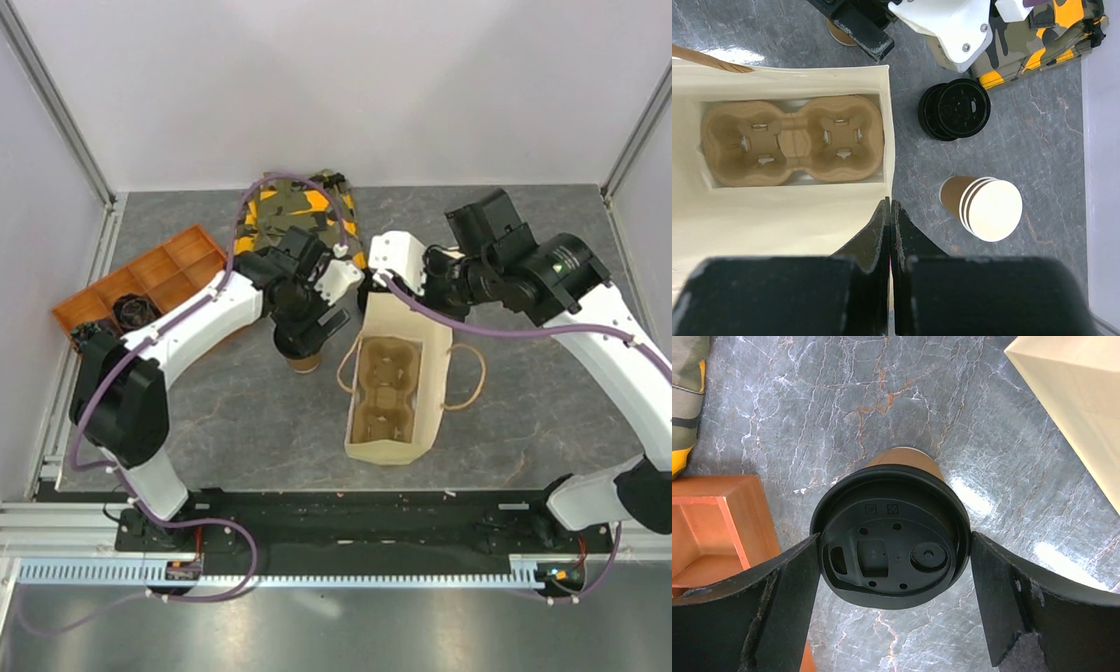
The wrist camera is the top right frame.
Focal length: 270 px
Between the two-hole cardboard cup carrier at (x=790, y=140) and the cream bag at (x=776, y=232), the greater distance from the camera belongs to the two-hole cardboard cup carrier.
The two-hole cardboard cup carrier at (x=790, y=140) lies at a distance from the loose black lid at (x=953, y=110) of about 25.0 cm.
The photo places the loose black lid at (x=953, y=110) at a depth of 43.3 cm.
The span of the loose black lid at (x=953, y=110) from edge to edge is 8.5 cm.
